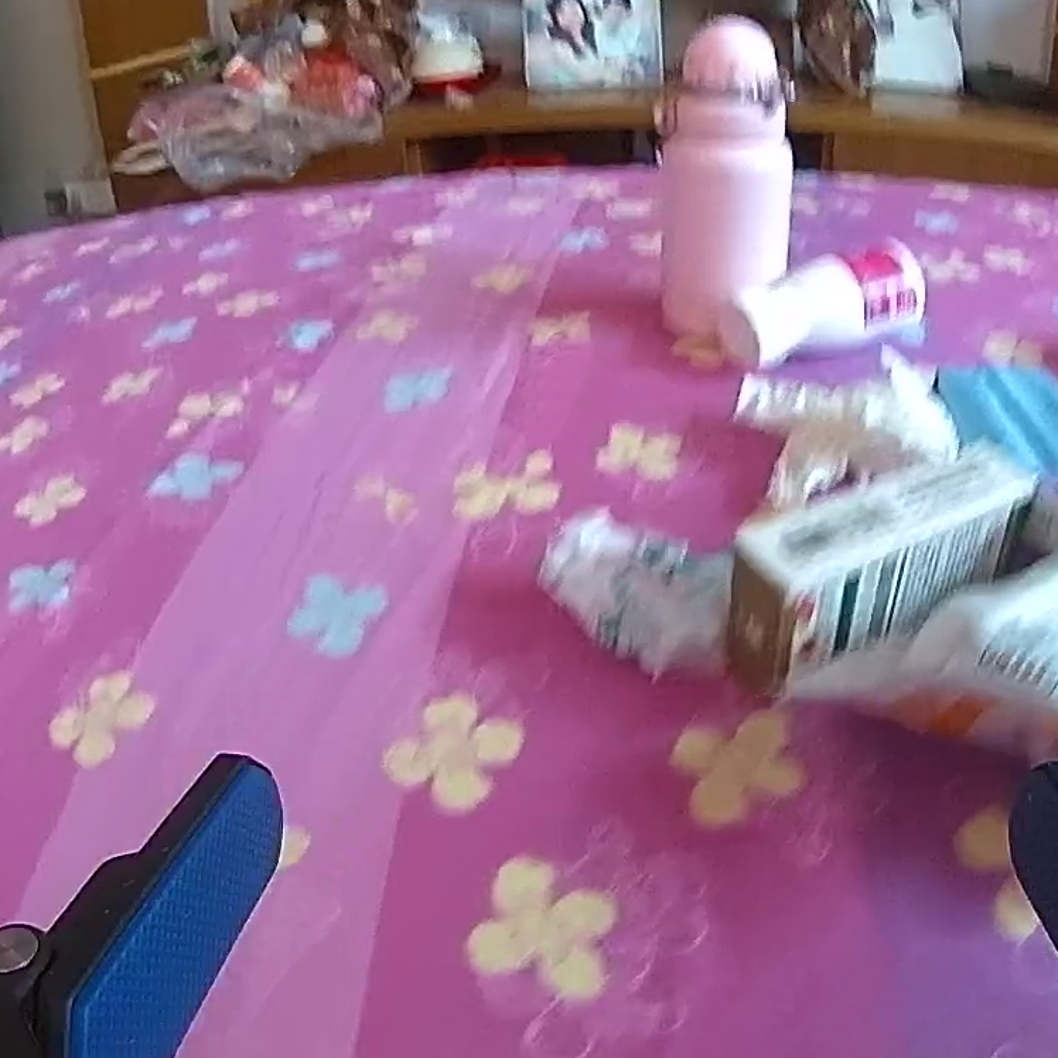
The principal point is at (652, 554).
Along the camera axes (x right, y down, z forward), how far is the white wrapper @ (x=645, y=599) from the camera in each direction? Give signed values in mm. (0, 20, 264)
